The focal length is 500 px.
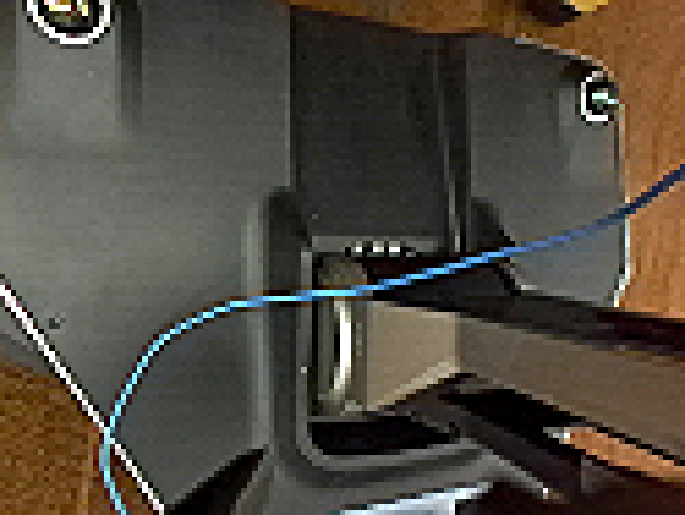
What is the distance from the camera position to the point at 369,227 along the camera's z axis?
48.7cm

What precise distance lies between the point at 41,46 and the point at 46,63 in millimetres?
12

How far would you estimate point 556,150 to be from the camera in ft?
1.819

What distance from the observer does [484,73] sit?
52.3 cm

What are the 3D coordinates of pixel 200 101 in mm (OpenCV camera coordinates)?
(-116, -127, 404)

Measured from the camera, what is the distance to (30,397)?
0.619m

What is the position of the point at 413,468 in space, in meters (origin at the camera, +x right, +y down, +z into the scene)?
(0.063, 0.186, 0.438)

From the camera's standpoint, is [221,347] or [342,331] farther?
[221,347]

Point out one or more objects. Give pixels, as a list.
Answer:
- blue cable (221, 309)

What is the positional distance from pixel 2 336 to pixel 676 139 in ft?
4.056

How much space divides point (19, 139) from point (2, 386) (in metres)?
0.396

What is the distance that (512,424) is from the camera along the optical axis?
252 mm

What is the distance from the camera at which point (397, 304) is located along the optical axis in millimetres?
311

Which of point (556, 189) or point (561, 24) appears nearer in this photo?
point (556, 189)

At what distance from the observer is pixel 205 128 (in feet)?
1.324

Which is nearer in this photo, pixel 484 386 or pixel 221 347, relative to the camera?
pixel 484 386

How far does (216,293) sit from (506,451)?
0.791ft

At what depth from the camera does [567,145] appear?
562 mm
